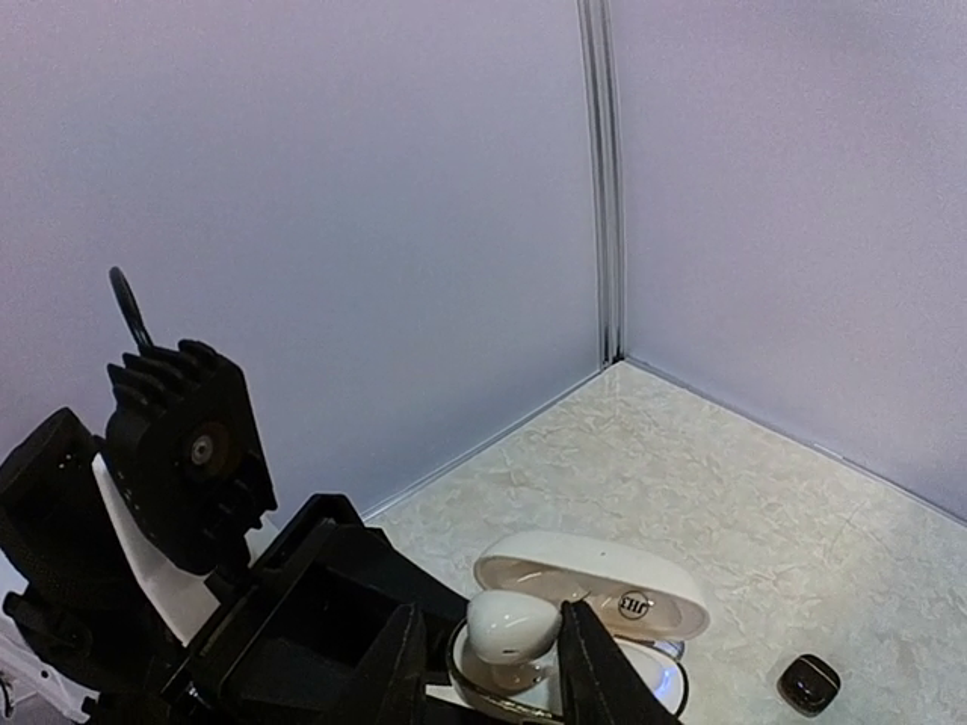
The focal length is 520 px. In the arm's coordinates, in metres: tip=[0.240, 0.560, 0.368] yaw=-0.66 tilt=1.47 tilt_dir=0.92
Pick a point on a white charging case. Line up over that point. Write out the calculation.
White charging case: at (642, 595)
Spot straight below the gripper: (499, 650)
Error right in the picture ≈ 0.030 m
Error up in the picture ≈ 0.002 m
Picture right, in the arm's axes = (cos(yaw), sin(yaw)) = (cos(-0.66), sin(-0.66)) = (0.790, -0.613)
Picture up, in the arm's axes = (-sin(yaw), cos(yaw)) = (0.613, 0.790)
Move = error right · picture right + error up · picture up = 0.030 · (0.790, -0.613) + 0.002 · (0.613, 0.790) = (0.025, -0.017) m
New position = tip + move = (0.240, 0.560) + (0.025, -0.017) = (0.265, 0.543) m
Distance to move = √(0.025² + (-0.017)²) = 0.030 m
Lined up before the move (within 0.02 m)? 0.030 ≥ 0.02, so no
